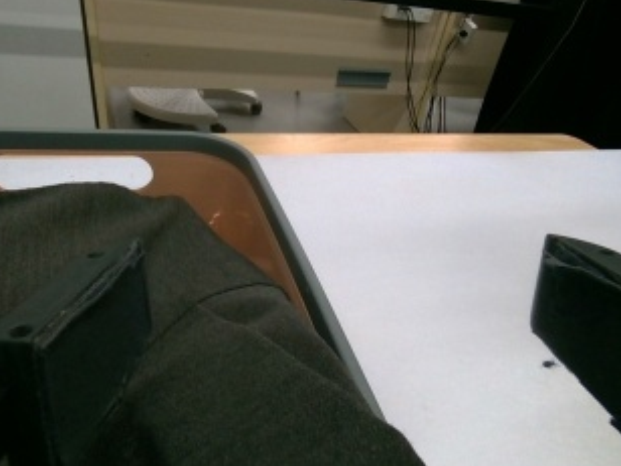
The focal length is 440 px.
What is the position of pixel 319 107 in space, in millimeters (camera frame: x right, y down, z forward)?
(46, -679, 2376)

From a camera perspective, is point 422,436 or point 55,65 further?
point 55,65

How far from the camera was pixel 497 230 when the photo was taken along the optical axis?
397 mm

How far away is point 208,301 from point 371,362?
0.134 metres

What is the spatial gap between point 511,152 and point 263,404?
1.841 feet

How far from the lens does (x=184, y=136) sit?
0.249 meters

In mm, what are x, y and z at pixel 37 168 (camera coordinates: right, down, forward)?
(-228, -54, 353)

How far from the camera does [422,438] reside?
0.722 ft

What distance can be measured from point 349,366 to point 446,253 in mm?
248

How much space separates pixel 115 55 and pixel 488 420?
4.514 feet

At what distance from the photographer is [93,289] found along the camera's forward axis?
0.233 feet

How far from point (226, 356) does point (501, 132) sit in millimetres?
1586

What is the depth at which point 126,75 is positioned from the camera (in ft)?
4.283

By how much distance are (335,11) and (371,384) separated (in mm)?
1414

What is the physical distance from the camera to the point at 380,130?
6.463 feet

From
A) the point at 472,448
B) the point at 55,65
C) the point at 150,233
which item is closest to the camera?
the point at 150,233

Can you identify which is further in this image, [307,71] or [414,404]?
[307,71]

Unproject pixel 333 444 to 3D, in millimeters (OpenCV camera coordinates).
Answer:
(4, 35, 72)

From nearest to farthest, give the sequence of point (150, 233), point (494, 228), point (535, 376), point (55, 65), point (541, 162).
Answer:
point (150, 233) < point (535, 376) < point (494, 228) < point (541, 162) < point (55, 65)

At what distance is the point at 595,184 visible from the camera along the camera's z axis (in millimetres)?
519

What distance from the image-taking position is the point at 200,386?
8.6cm

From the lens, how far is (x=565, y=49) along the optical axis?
1349 mm

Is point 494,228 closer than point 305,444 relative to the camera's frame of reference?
No
